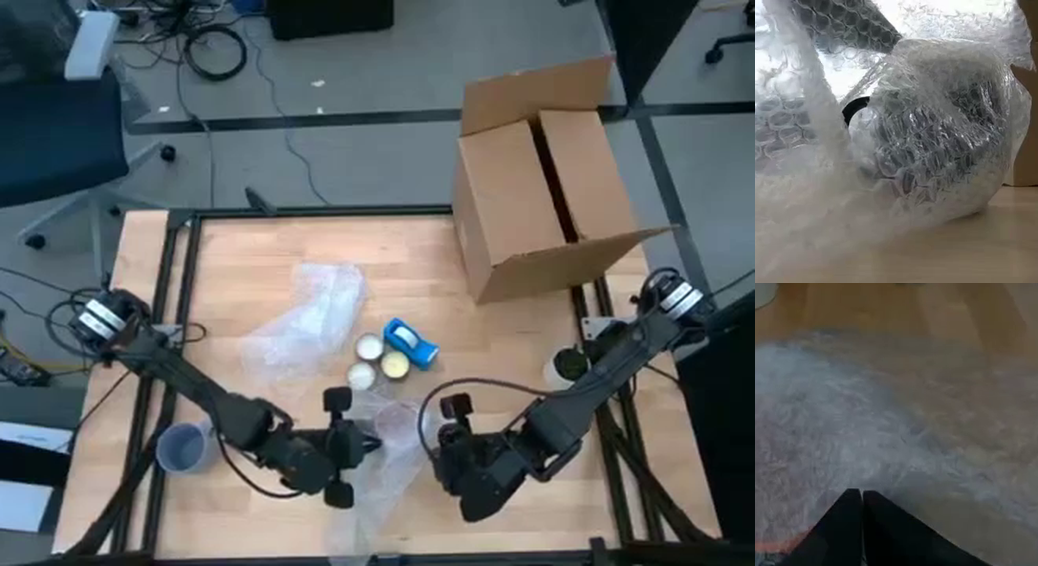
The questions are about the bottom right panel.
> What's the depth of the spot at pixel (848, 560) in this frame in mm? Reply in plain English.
The camera is 61 mm from the spot at pixel (848, 560).
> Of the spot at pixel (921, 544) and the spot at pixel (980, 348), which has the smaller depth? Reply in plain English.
That's the spot at pixel (921, 544).
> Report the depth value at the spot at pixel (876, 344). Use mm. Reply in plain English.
Close to 346 mm.
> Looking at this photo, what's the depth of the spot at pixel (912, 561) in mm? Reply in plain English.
It's 63 mm away.
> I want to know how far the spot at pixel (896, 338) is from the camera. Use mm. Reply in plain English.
354 mm or so.
